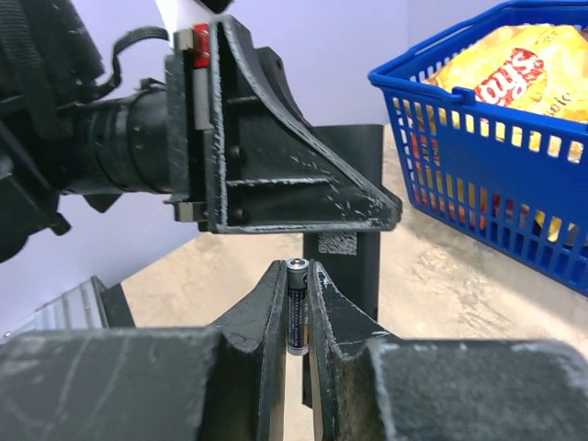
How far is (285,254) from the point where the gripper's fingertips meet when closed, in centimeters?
38.4

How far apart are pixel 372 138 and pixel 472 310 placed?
0.303m

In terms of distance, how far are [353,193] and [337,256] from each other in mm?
33

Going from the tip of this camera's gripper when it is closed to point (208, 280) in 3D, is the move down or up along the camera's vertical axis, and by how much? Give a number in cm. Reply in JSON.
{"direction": "down", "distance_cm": 6.2}

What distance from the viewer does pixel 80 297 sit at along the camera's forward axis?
1.849 feet

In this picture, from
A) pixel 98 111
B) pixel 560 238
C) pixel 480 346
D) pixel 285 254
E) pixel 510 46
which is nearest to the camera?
pixel 480 346

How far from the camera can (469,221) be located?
1.482 ft

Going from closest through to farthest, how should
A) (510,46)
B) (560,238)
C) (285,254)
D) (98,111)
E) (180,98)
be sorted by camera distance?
(180,98), (98,111), (560,238), (510,46), (285,254)

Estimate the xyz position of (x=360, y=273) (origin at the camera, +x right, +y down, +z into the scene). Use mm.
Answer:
(29, 23, 175)

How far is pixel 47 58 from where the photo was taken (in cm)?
17.1

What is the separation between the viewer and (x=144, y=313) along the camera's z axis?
51.0 centimetres

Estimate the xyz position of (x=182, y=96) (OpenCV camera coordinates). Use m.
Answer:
(-0.054, -0.059, 0.164)

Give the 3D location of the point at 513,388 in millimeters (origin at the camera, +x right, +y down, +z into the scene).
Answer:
(19, 14, 31)

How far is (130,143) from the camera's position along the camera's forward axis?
0.188 metres

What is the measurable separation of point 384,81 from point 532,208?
0.205 meters

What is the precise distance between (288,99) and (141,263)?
521 mm

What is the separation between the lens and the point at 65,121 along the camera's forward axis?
0.195 metres

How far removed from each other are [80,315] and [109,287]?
85 millimetres

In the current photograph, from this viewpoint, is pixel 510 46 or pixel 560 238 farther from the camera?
pixel 510 46

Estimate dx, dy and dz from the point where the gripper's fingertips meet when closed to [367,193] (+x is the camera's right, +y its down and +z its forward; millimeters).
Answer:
(31, -33, 14)

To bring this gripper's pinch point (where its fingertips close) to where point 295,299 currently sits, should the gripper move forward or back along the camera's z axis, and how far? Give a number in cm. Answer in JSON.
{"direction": "back", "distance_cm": 1.9}

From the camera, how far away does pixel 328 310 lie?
0.301 feet

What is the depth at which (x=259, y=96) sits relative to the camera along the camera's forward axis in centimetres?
16.2

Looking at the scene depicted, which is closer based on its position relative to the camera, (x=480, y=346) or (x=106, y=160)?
(x=480, y=346)

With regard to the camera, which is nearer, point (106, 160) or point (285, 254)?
point (106, 160)

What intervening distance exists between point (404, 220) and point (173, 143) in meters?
0.414

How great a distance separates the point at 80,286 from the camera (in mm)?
581
